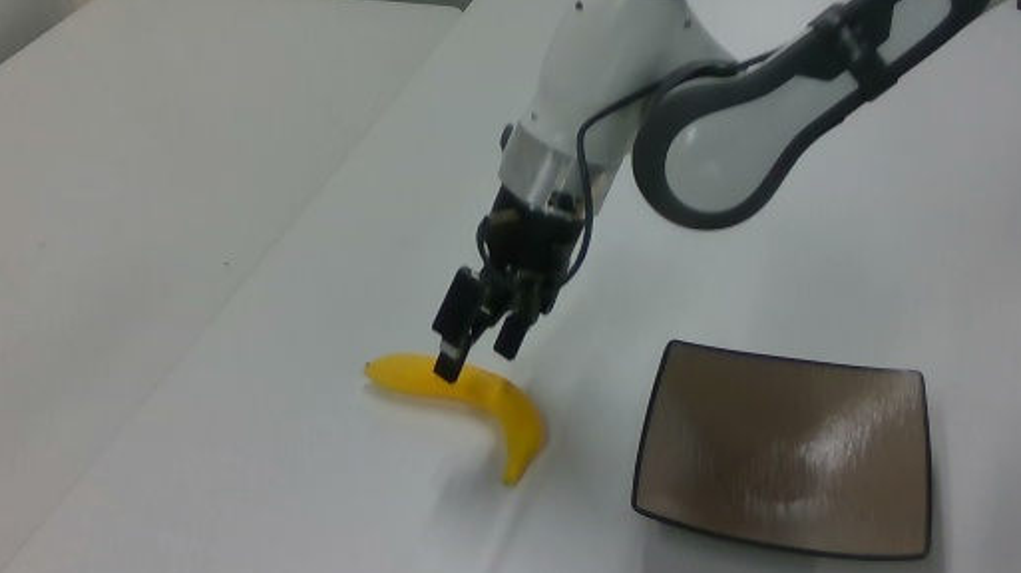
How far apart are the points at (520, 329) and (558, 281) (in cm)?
5.3
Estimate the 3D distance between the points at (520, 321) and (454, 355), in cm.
9.9
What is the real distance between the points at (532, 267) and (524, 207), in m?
0.048
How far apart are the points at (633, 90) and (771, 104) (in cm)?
12.0
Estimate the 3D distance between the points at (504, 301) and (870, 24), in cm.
35.0
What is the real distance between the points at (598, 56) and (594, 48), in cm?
0.6
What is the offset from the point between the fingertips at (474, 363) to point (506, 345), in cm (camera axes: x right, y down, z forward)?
2.9, -1.4, 3.0
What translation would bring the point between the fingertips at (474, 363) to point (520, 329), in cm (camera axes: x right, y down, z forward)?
4.0, -2.8, 1.9
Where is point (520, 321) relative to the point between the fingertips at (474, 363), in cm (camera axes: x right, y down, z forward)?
4.0, -3.5, 1.8
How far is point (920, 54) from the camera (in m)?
0.790
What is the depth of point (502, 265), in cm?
96.1
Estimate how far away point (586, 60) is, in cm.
88.0
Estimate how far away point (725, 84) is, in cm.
81.9
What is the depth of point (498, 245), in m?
0.960
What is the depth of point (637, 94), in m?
0.894
